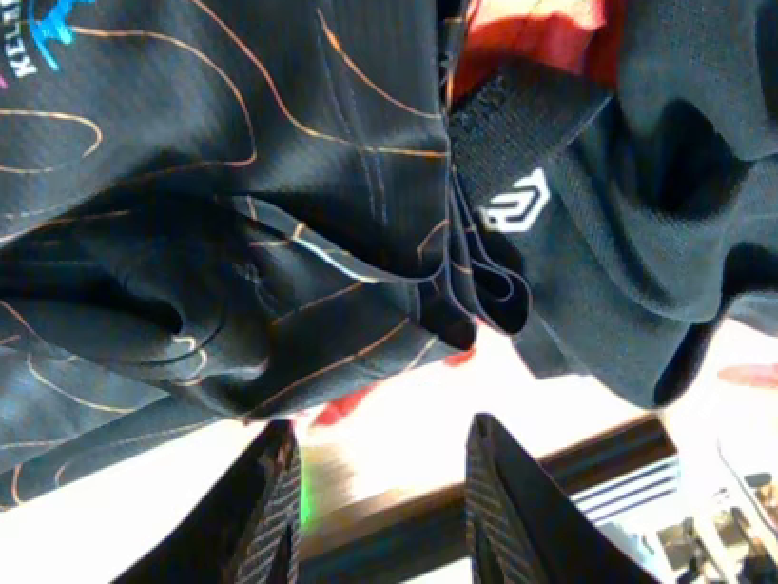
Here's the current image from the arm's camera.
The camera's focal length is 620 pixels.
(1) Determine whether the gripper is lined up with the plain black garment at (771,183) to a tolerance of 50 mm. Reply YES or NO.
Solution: NO
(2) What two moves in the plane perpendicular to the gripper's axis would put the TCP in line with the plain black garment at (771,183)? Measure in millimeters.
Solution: 87 mm to the right; 26 mm up
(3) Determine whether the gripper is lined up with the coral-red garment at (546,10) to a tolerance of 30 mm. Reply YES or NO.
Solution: NO
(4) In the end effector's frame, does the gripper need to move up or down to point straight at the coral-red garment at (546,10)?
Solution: up
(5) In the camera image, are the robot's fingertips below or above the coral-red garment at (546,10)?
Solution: below
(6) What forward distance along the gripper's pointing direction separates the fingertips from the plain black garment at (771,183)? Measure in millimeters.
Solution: approximately 58 mm
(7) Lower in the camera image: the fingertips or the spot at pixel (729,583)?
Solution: the spot at pixel (729,583)
